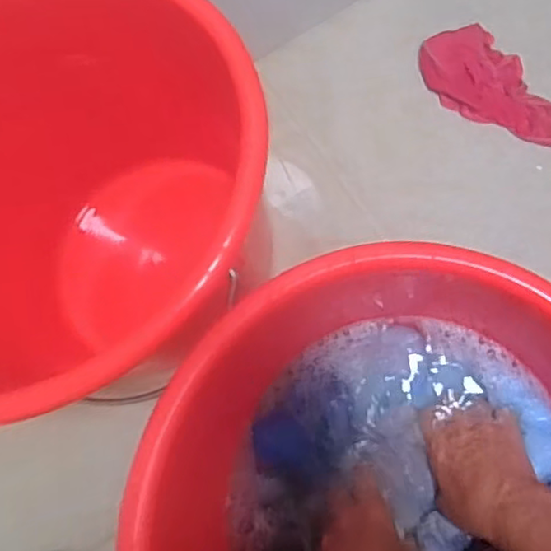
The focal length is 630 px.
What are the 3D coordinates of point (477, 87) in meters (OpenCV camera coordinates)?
(0.269, -0.250, 0.782)

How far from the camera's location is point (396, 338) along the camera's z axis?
0.550 m

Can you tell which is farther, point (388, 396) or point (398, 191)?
point (398, 191)

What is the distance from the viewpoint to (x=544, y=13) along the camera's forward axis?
31.13 inches

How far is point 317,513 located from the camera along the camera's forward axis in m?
0.553

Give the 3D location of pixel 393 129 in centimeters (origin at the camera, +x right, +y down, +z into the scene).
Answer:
(15.8, -19.5, 80.6)

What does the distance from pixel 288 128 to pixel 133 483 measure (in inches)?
20.54

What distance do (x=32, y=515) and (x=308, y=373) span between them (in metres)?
0.423

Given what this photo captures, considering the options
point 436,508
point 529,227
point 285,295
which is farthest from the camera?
point 529,227

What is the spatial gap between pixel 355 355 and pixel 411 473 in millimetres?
108

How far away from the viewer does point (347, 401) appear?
1.821 feet

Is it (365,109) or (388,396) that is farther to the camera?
(365,109)

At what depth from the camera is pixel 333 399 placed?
55.6 cm

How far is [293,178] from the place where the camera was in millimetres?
817

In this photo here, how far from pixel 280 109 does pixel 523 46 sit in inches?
13.56

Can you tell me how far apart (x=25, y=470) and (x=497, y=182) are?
25.47 inches

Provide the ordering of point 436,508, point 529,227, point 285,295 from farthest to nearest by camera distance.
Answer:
1. point 529,227
2. point 436,508
3. point 285,295

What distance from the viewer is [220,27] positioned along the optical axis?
481mm

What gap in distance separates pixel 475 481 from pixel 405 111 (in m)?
0.489

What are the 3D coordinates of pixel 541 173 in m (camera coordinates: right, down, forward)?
(0.340, -0.130, 0.752)

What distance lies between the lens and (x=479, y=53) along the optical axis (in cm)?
78.2

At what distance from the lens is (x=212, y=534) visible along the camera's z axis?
1.604ft
